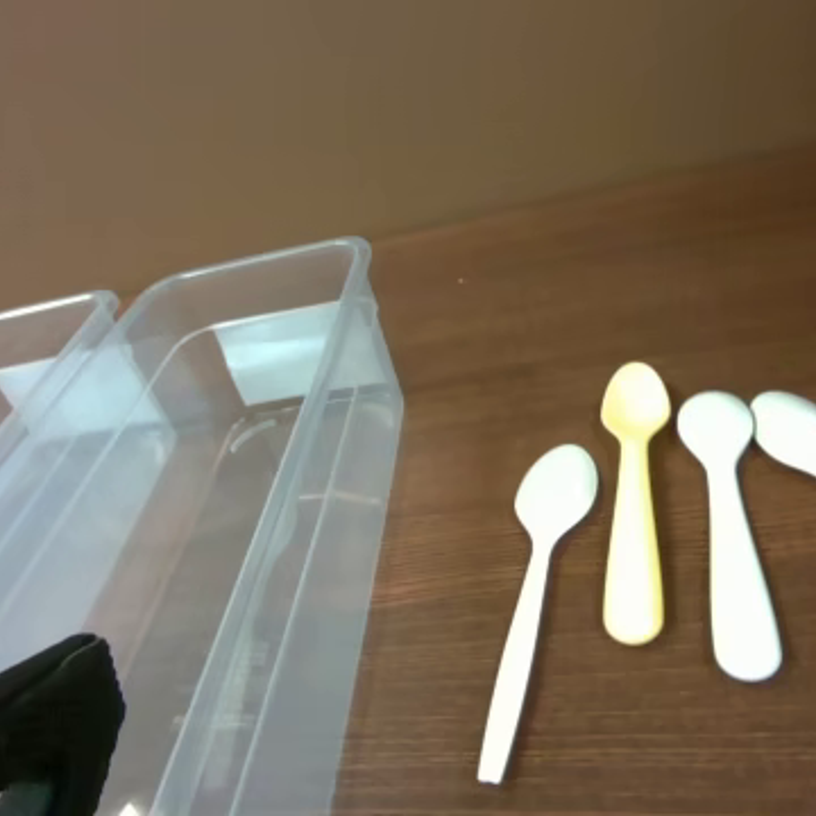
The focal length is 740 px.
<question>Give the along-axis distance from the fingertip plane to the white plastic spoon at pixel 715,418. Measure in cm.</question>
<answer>23.8</answer>
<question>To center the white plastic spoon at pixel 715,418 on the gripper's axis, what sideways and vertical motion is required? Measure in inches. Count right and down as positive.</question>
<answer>(4.3, 3.0)</answer>
